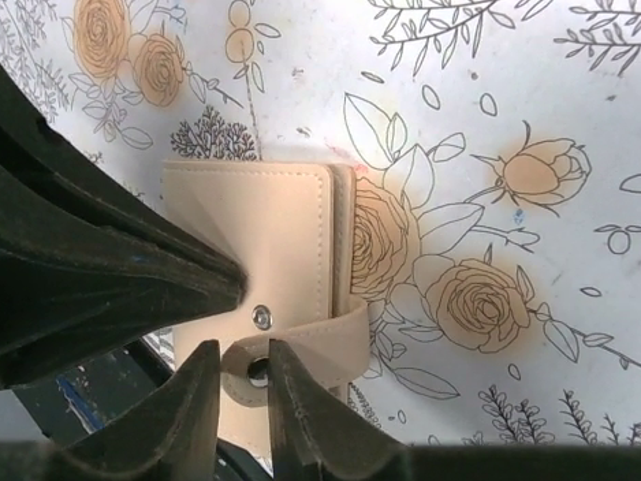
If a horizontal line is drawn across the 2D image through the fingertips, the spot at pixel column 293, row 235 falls above it.
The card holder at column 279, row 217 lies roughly 5 cm from the fingertips.
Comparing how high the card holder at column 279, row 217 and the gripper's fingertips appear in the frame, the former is higher.
